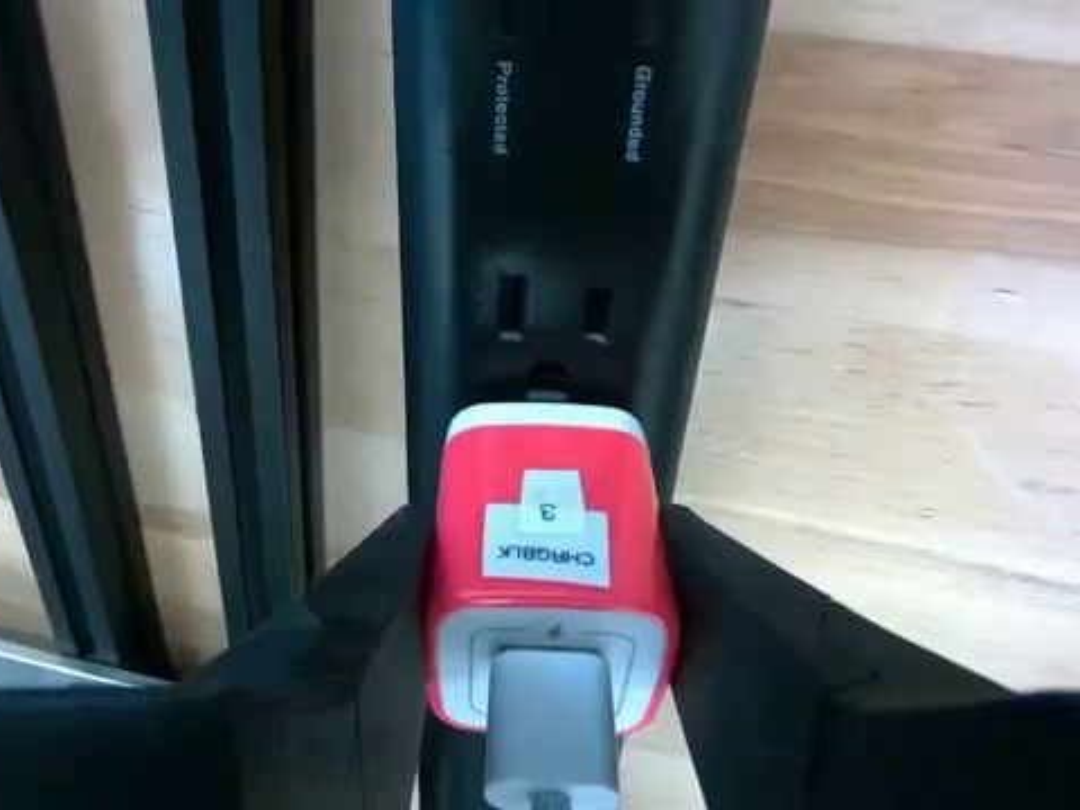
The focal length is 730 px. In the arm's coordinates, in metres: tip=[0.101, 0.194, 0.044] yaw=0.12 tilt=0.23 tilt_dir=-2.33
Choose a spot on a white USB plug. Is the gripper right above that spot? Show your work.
White USB plug: pixel (543, 721)
Going straight down, the gripper lands at: (544, 539)
Error right in the image ≈ 0.003 m
Error up in the image ≈ 0.002 m
Image right, in the arm's axes = (cos(yaw), sin(yaw)) = (cos(0.12), sin(0.12)) = (0.993, 0.120)
Image up, in the arm's axes = (-sin(yaw), cos(yaw)) = (-0.120, 0.993)
Move = error right × image right + error up × image up = 0.003 × (0.993, 0.120) + 0.002 × (-0.120, 0.993) = (0.003, 0.002) m
Goal = tip + move = (0.101, 0.194) + (0.003, 0.002) = (0.104, 0.196) m
Distance to move = √(0.003² + 0.002²) = 0.004 m
Lined up (within 0.02 m)? 0.004 < 0.02, so yes
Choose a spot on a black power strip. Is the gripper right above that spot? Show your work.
Black power strip: pixel (561, 205)
Going straight down, the gripper lands at: (544, 539)
Error right in the image ≈ 0.001 m
Error up in the image ≈ 0.048 m
Image right, in the arm's axes = (cos(yaw), sin(yaw)) = (cos(0.12), sin(0.12)) = (0.993, 0.120)
Image up, in the arm's axes = (-sin(yaw), cos(yaw)) = (-0.120, 0.993)
Move = error right × image right + error up × image up = 0.001 × (0.993, 0.120) + 0.048 × (-0.120, 0.993) = (-0.005, 0.048) m
Goal = tip + move = (0.101, 0.194) + (-0.005, 0.048) = (0.096, 0.242) m
Distance to move = √((-0.005)² + 0.048²) = 0.048 m
Lined up (within 0.02 m)? 0.048 ≥ 0.02, so no
